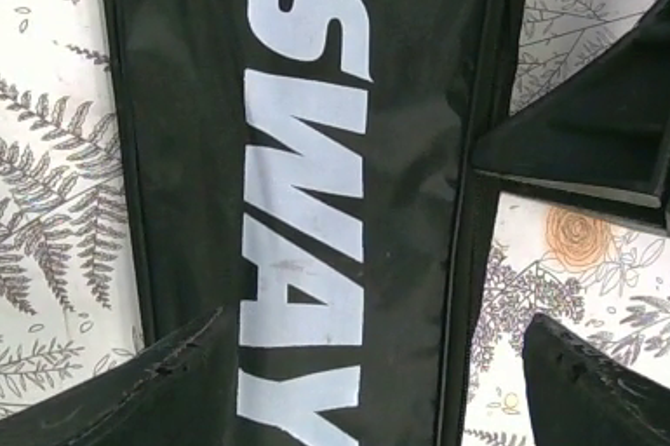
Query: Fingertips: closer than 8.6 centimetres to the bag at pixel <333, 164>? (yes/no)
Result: no
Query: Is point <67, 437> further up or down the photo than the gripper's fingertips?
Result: down
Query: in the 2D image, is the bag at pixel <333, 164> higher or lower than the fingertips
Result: higher
